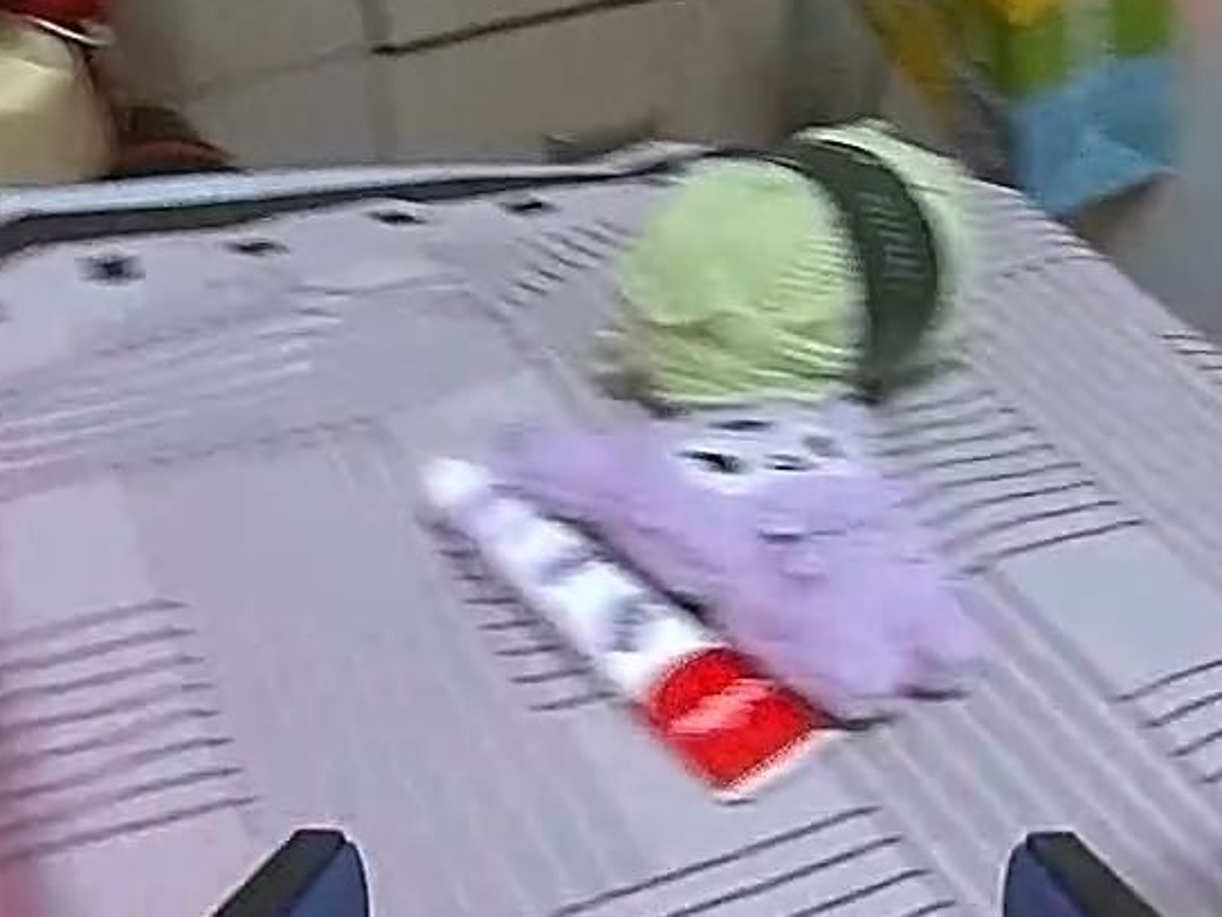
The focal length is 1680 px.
Operator: Please work out how wide the purple plush toy at column 767, row 522 is.
Robot: 10.6 cm
Operator: i need the depth for the green yarn ball at column 731, row 288
Robot: 44.9 cm
